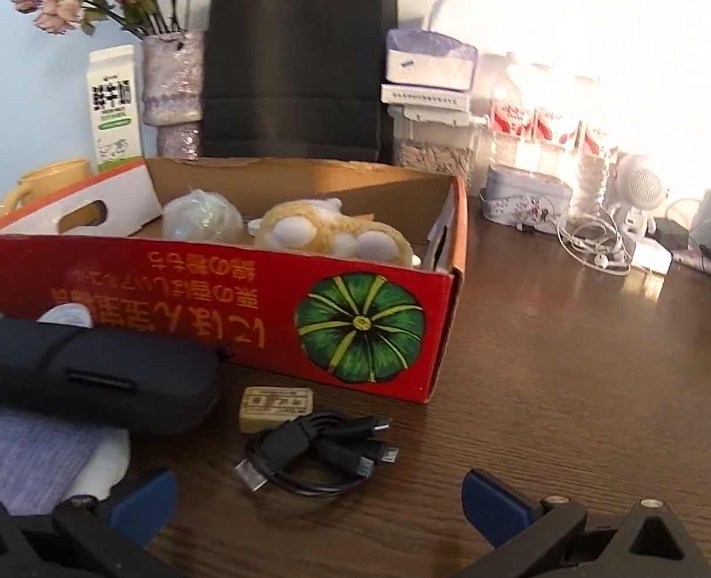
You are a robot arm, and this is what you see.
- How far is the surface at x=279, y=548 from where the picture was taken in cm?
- about 13.5 centimetres
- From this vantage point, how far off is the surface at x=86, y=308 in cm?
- about 23.1 centimetres
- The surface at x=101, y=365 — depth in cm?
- about 15.1 centimetres
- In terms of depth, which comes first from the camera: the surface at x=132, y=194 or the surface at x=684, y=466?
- the surface at x=684, y=466
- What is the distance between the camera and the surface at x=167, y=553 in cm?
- about 12.6 centimetres
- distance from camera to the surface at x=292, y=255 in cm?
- about 18.7 centimetres
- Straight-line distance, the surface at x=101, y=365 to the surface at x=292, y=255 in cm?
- about 9.2 centimetres
